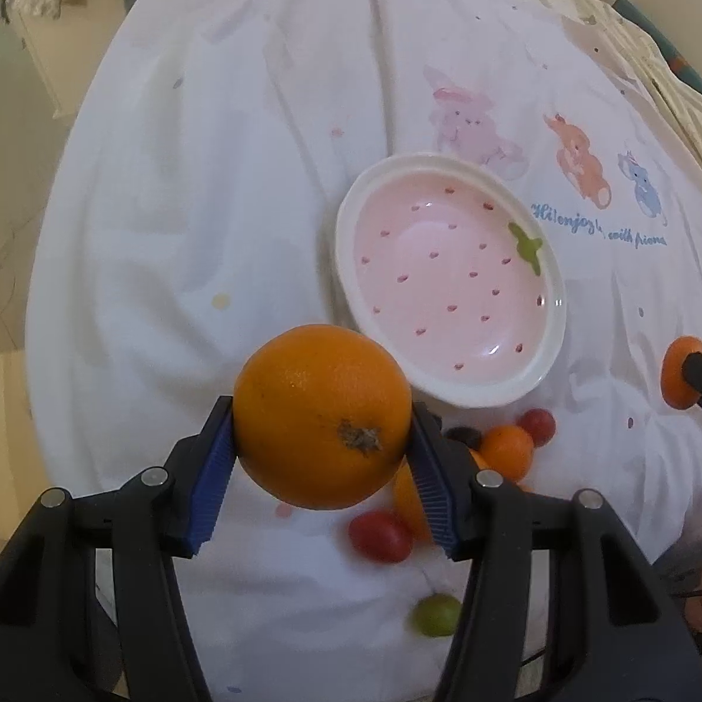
(1) the pink strawberry-pattern bowl vs the big orange at <320, 399>, which is further away
Answer in a sentence.
Solution: That would be the pink strawberry-pattern bowl.
(2) More than 2 cm wide: is that true of the big orange at <320, 399>?
Solution: Yes
(3) Can you measure the pink strawberry-pattern bowl at <447, 268> to the white cartoon-print cloth at <264, 69>? Tell me briefly.
Solution: Around 24.0 cm, point to point.
(4) The white cartoon-print cloth or the red tomato at <378, 535>, farther from camera? Tell me briefly.
Solution: Probably the white cartoon-print cloth.
